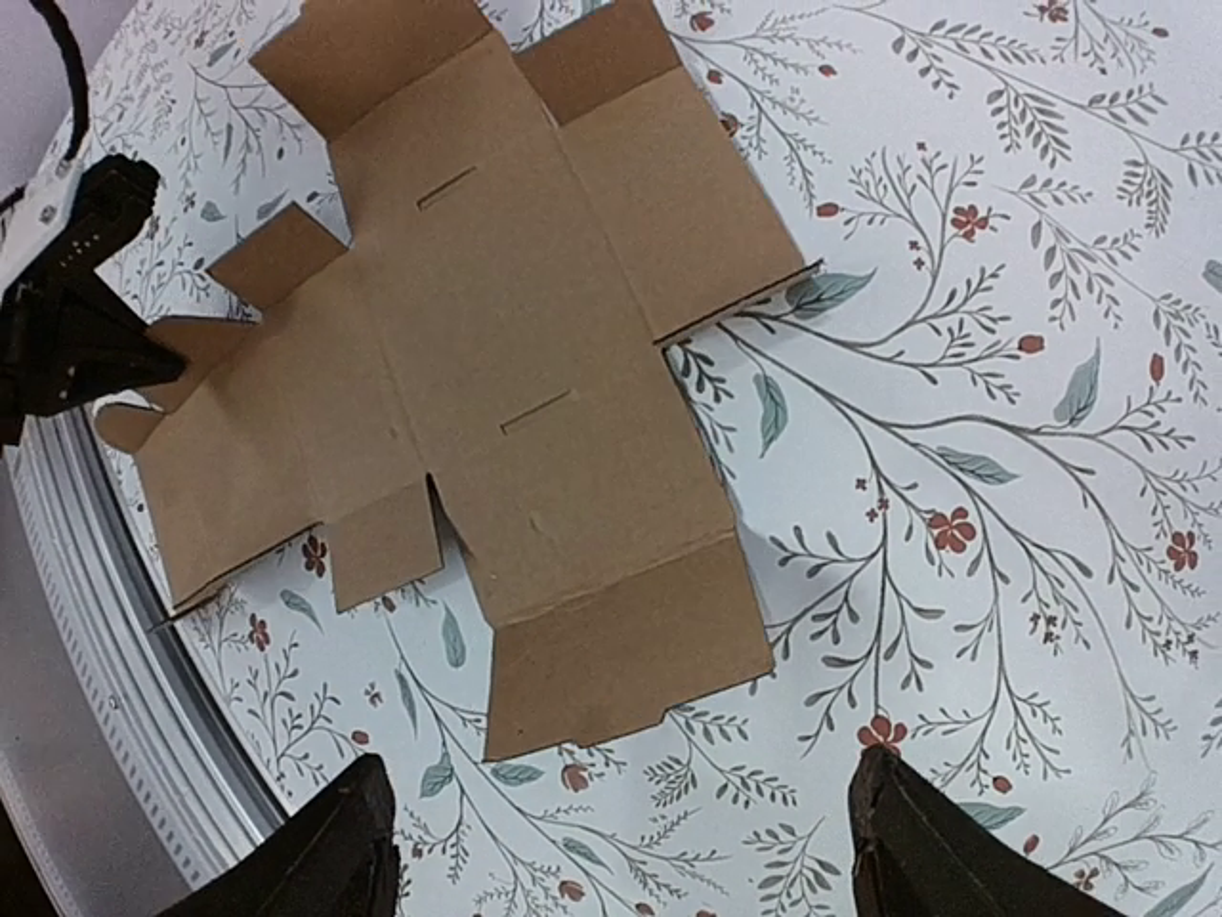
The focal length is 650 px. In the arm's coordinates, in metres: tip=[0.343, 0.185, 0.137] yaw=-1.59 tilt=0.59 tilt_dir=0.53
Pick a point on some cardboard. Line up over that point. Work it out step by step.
Cardboard: at (558, 211)
Where the gripper would land: (721, 662)
Offset right in the image ≈ -0.062 m
Offset up in the image ≈ 0.155 m
Image right, in the arm's axes = (cos(yaw), sin(yaw)) = (cos(-1.59), sin(-1.59)) = (-0.019, -1.000)
Image up, in the arm's axes = (-sin(yaw), cos(yaw)) = (1.000, -0.019)
Move = offset right × image right + offset up × image up = -0.062 × (-0.019, -1.000) + 0.155 × (1.000, -0.019) = (0.156, 0.059) m
New position = tip + move = (0.343, 0.185) + (0.156, 0.059) = (0.499, 0.244) m
Length of the move = √(0.156² + 0.059²) = 0.167 m
Lined up already (within 0.02 m)? 0.167 ≥ 0.02, so no
